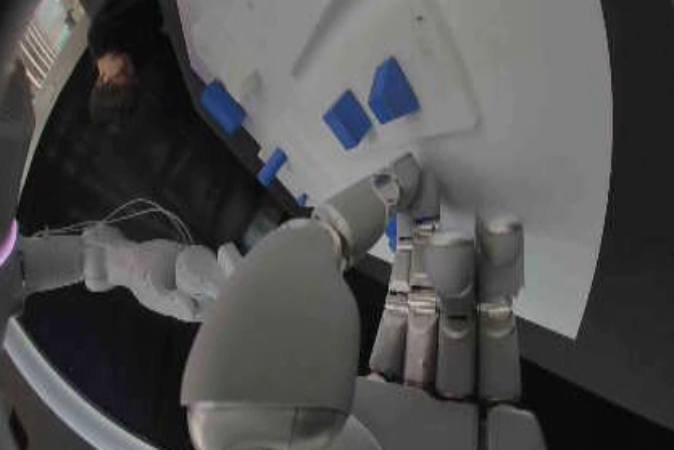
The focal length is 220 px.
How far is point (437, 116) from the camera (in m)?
0.083
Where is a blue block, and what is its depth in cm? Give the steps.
Location: (391, 95)
Edge pixels: (376, 70), (401, 115)
Span in pixels = √((401 − 376)² + (115 − 70)²) = 51 px
Physical span ≈ 1.8 cm
Depth = focal length × physical span / span in pixels = 220 × 1.8 / 51 = 7.8 cm
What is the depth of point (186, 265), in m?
0.288
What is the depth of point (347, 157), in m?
0.175
